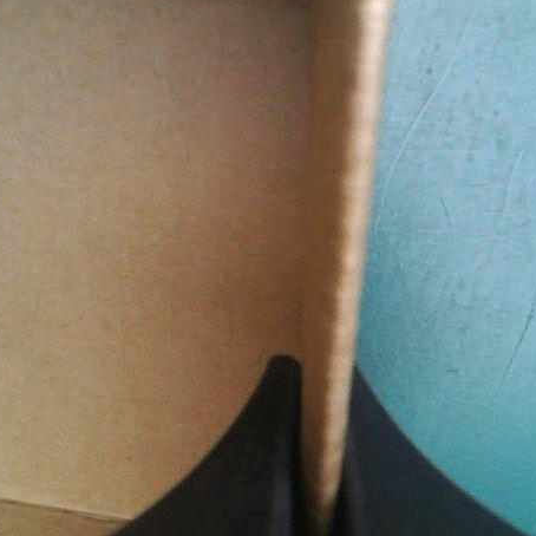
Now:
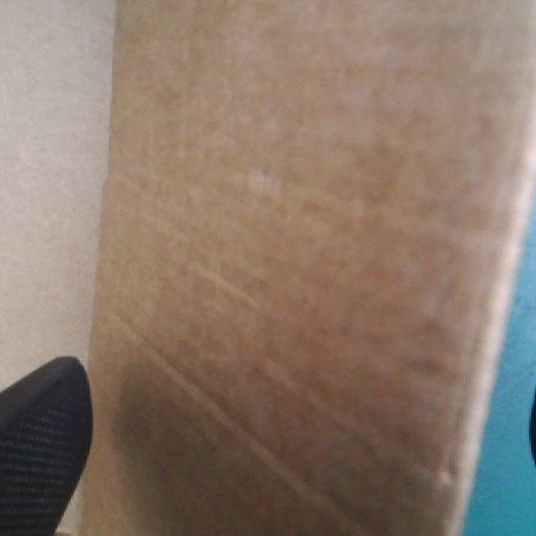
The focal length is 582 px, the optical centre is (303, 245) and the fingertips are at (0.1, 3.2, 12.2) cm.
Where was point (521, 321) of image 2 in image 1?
[424, 282]
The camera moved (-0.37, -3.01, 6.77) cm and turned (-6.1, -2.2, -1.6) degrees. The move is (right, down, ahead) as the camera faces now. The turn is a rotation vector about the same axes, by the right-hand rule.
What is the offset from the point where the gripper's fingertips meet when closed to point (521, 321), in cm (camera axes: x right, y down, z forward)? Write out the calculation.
In image 1: (424, 282)
Lens distortion: small
Without the rotation = (424, 282) rotated by (6.1, 2.2, 1.6) degrees = (447, 224)
Disparity in y = 224 - 321 = -97 px
Pixels from centre = 224 - 245 = -21 px
Depth = (focal length * move down - pixels from centre * move ahead) / disparity = (582 * (-3.01) - (-21) * 6.77) / (-97) = (-1751.82 - (-142.17)) / (-97) = -1609.65 / (-97) = 16.6 cm
Right of the camera = (x - centre x) * depth / focal length = (521 - 303) * 16.6 / 582 = 6.2 cm
Down from the camera = (y - centre y) * depth / focal length = (321 - 245) * 16.6 / 582 = 2.2 cm
Offset = (right, down, depth) - fingertips = (6.2, 2.2, 16.6) - (0.1, 3.2, 12.2) = (6.1, -1.0, 4.4) cm
Between the fingers? no
